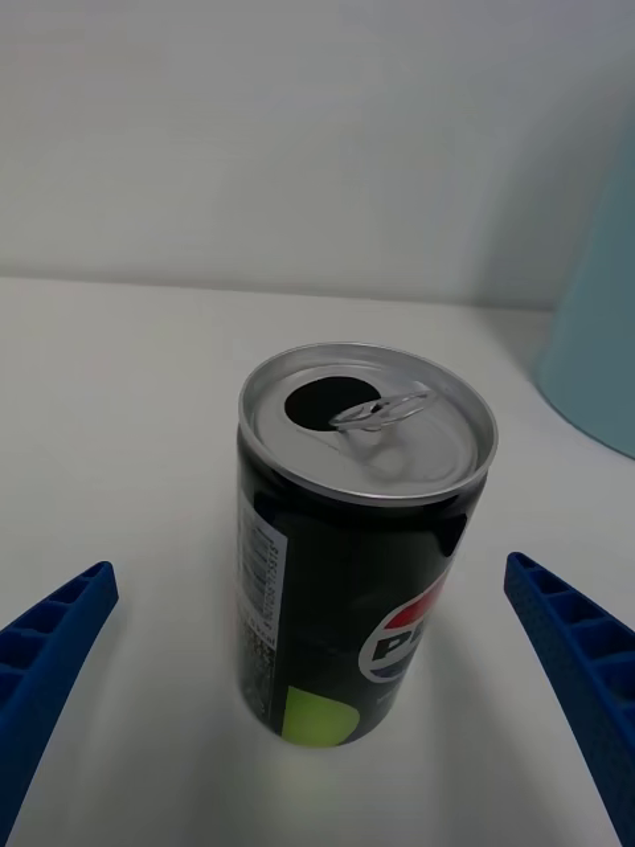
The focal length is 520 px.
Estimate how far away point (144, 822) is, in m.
0.13
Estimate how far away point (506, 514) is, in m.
0.23
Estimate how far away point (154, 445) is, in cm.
24.7
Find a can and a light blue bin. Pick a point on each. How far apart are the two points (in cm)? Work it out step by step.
Can: pixel (353, 495), depth ≈ 9.0 cm
Light blue bin: pixel (589, 363), depth ≈ 27.1 cm
Difference in the image plane ≈ 14.4 cm
Depth difference = 27.1 - 9.0 = 18.1 cm
Total distance = √(difference in the image plane² + depth difference²) = √(14.4² + 18.1²) = 23.1 cm
